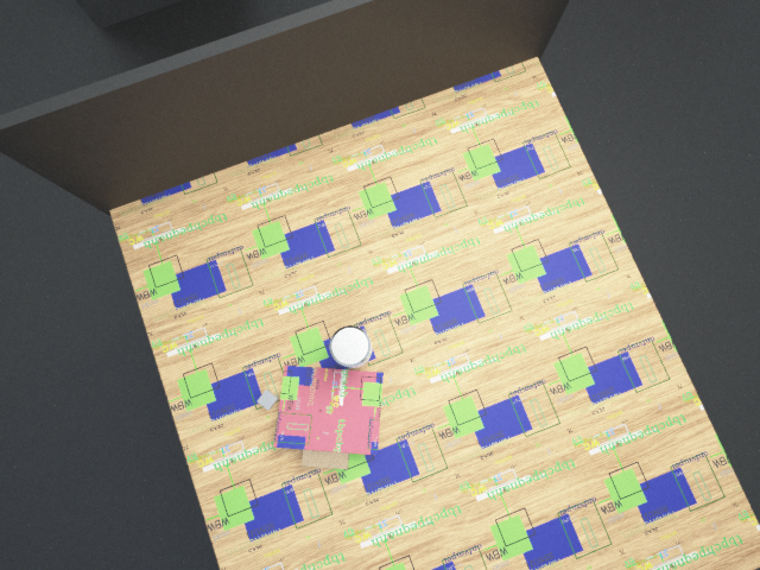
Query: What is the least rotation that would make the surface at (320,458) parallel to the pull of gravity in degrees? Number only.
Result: 90
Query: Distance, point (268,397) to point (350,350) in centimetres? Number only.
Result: 19.8
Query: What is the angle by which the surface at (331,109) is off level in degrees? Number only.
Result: 90
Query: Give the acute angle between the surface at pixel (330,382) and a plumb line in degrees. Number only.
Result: 78
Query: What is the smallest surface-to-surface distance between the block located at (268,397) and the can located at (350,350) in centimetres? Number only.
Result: 12.6
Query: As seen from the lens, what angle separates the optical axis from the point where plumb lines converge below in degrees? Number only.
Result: 10
